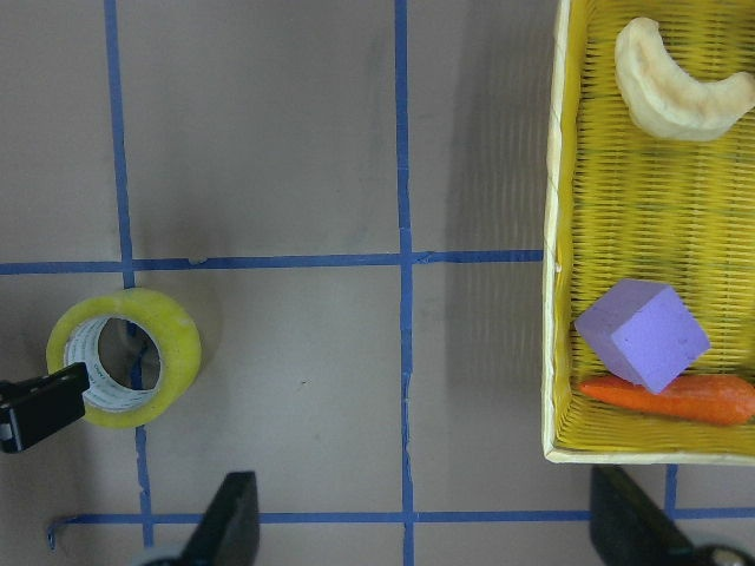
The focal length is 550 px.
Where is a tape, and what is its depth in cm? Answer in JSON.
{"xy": [116, 406], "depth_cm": 46.0}
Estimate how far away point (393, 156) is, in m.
0.464
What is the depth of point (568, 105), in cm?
40.9
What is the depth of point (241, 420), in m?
0.497
